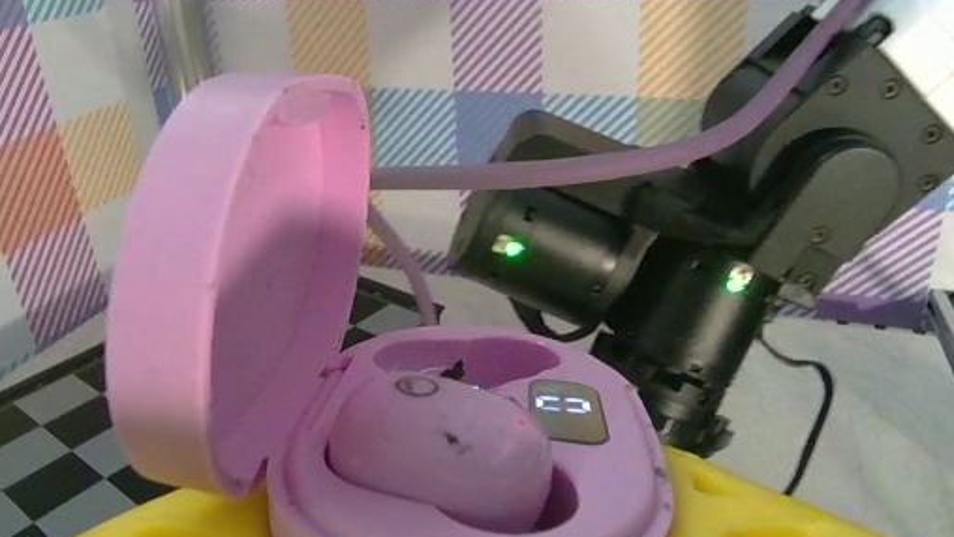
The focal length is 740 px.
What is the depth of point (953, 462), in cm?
45.6
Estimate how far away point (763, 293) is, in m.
0.28
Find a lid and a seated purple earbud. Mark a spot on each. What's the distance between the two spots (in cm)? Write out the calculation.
Lid: at (228, 164), depth ≈ 5.5 cm
Seated purple earbud: at (453, 445), depth ≈ 6.3 cm
Offset across the image ≈ 2.9 cm
Depth offset = 6.3 − 5.5 = 0.8 cm
Distance = √(offset across the image² + depth offset²) = √(2.9² + 0.8²) = 3.0 cm
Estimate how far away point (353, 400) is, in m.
0.07
